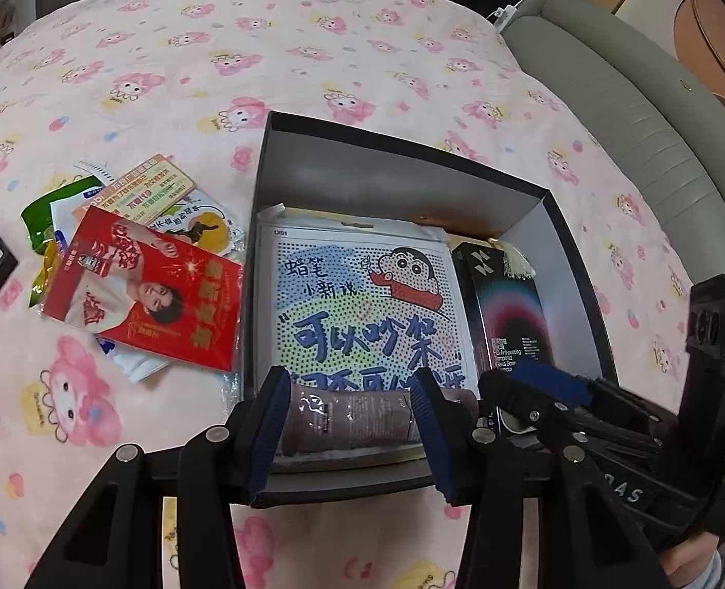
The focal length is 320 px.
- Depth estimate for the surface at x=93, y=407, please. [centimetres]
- around 15.2 cm
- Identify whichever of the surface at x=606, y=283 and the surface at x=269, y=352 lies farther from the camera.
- the surface at x=606, y=283
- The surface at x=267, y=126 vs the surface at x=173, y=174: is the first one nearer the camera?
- yes
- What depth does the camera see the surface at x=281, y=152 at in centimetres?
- around 22.2 cm
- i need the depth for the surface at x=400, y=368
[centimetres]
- around 21.9 cm
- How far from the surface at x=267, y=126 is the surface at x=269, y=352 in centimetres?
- around 15.3 cm
